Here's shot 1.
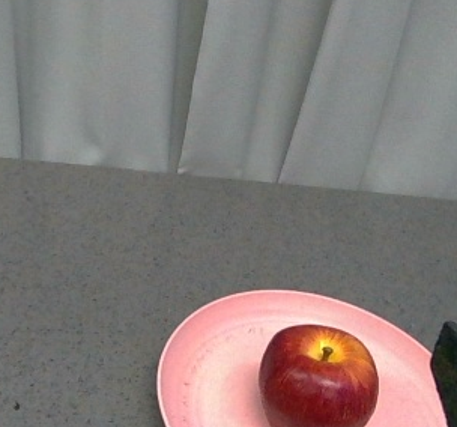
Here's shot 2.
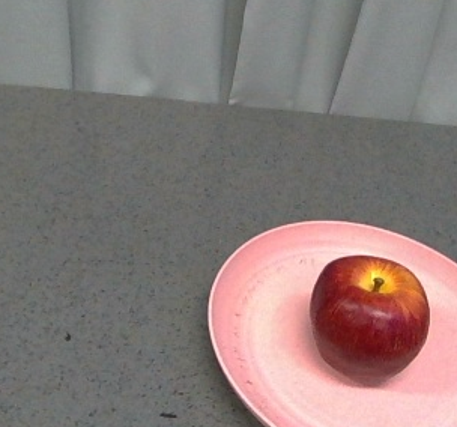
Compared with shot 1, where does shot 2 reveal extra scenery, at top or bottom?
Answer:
bottom
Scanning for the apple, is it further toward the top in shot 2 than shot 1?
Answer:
yes
